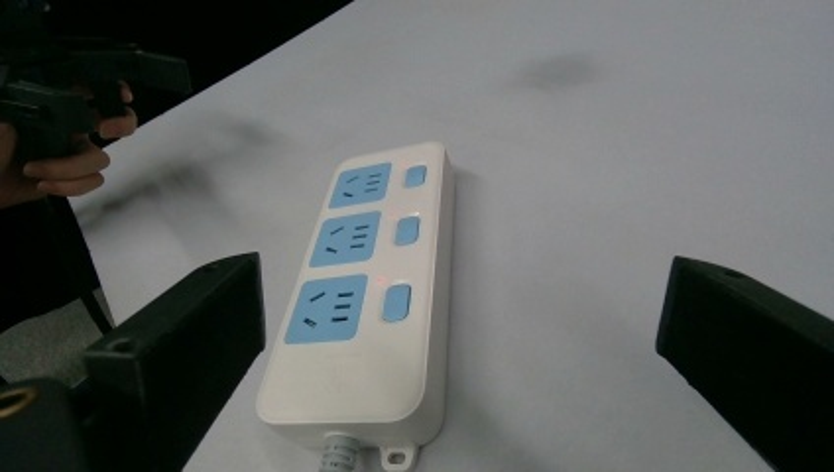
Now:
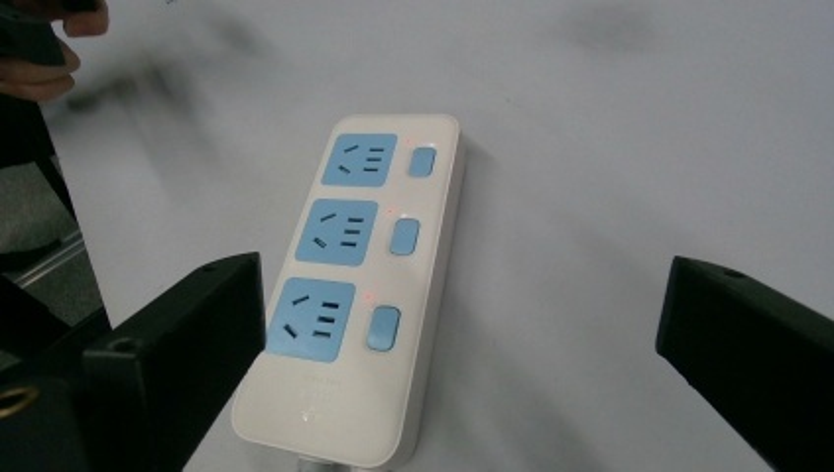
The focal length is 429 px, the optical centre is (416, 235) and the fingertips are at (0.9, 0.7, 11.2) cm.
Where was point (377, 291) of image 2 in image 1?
[388, 275]
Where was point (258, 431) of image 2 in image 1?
[282, 412]
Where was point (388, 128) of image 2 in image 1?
[383, 159]
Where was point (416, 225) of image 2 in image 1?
[416, 220]
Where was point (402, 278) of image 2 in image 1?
[409, 261]
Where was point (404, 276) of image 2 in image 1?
[410, 259]
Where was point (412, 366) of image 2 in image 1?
[428, 328]
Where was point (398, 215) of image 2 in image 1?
[399, 216]
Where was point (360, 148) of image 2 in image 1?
[360, 177]
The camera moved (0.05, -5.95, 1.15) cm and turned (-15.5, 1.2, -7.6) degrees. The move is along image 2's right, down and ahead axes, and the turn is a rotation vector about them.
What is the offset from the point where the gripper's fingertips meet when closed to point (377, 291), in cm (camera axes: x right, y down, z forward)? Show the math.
In image 1: (388, 275)
Lens distortion: small
With the camera's turn undone = (388, 275) rotated by (15.5, -1.2, 7.6) degrees = (381, 154)
Shift in y = 154 - 291 = -137 px
Pixels from centre = 154 - 235 = -81 px
Depth = (focal length · move down - pixels from centre · move ahead) / shift = (429 · (-5.95) - (-81) · 1.15) / (-137) = (-2552.55 - (-93.15)) / (-137) = -2459.4 / (-137) = 18.0 cm
Right of the camera = (x - centre x) · depth / focal length = (377 - 416) · 18.0 / 429 = -1.6 cm
Down from the camera = (y - centre y) · depth / focal length = (291 - 235) · 18.0 / 429 = 2.3 cm
Offset = (right, down, depth) - fingertips = (-1.6, 2.3, 18.0) - (0.9, 0.7, 11.2) = (-2.5, 1.6, 6.8) cm
Between the fingers? no
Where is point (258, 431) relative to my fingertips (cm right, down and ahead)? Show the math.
In image 1: (282, 412)
Lens distortion: small
With the camera's turn undone = (282, 412) rotated by (15.5, -1.2, 7.6) degrees = (267, 270)
Shift in y = 270 - 431 = -161 px
Pixels from centre = 270 - 235 = 35 px
Depth = (focal length · move down - pixels from centre · move ahead) / shift = (429 · (-5.95) - 35 · 1.15) / (-161) = (-2552.55 - 40.25) / (-161) = -2592.8 / (-161) = 16.1 cm
Right of the camera = (x - centre x) · depth / focal length = (258 - 416) · 16.1 / 429 = -5.9 cm
Down from the camera = (y - centre y) · depth / focal length = (431 - 235) · 16.1 / 429 = 7.4 cm
Offset = (right, down, depth) - fingertips = (-5.9, 7.4, 16.1) - (0.9, 0.7, 11.2) = (-6.8, 6.7, 4.9) cm
Between the fingers? no
